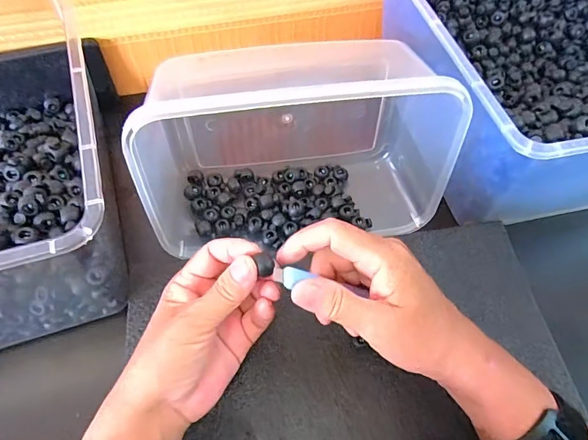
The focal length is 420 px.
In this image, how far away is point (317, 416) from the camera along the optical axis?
30.2 cm

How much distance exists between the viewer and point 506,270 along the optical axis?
14.32 inches

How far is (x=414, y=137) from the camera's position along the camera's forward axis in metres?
0.394

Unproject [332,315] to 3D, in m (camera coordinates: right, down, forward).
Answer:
(0.023, 0.058, 0.253)

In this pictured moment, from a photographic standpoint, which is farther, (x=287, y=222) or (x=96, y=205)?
(x=287, y=222)

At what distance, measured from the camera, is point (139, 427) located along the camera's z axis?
0.244m

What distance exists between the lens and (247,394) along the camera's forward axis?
0.311 m

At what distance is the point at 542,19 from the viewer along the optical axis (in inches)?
16.93

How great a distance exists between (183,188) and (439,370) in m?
0.271

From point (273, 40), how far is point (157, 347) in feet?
1.215

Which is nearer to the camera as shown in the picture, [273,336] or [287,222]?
[273,336]

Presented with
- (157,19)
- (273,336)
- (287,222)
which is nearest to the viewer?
(273,336)

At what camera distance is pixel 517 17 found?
429mm

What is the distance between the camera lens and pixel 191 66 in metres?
0.311

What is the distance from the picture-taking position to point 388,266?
0.254 metres

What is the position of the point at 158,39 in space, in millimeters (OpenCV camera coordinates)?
(-146, -195, 453)

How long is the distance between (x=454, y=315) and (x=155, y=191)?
0.765 ft

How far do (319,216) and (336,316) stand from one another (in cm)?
15.0

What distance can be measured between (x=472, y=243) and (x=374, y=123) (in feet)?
0.468

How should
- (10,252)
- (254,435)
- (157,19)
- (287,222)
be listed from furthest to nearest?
(157,19)
(287,222)
(254,435)
(10,252)

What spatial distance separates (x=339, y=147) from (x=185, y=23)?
214mm

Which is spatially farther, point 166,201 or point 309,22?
point 309,22

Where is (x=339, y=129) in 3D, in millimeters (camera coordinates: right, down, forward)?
(44, -86, 401)
